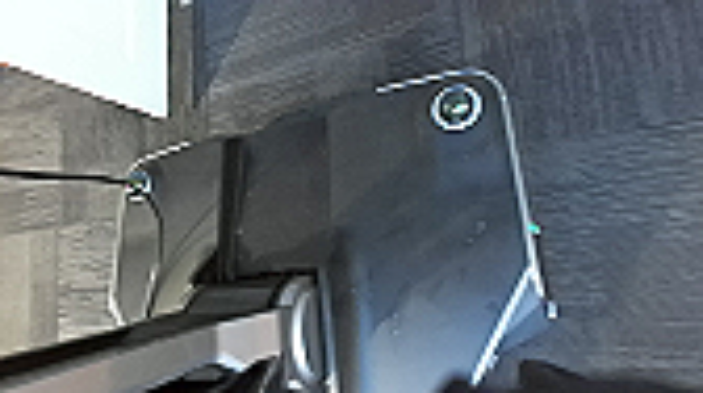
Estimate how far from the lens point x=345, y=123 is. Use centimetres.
52 cm

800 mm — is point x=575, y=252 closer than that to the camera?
yep

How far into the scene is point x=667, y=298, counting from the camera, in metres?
0.56 m

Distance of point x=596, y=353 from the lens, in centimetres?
59 cm

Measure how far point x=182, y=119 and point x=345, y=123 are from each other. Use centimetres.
64 cm

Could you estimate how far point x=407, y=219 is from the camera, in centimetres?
45 cm

